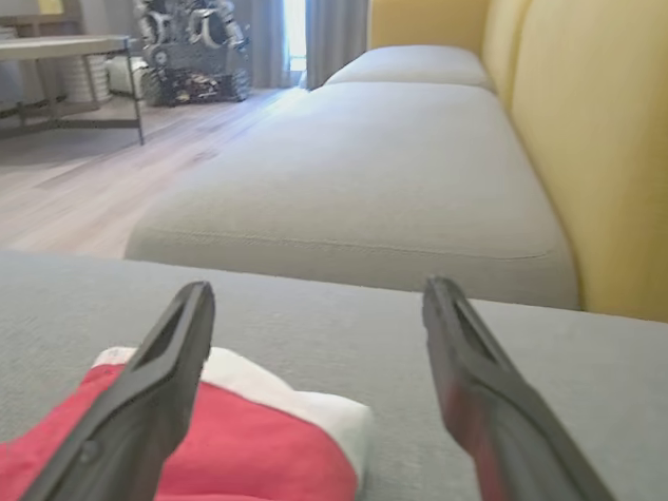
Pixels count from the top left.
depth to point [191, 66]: 3.30 metres
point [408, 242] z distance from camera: 0.59 metres
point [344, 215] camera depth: 0.62 metres
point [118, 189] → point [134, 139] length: 0.77 metres
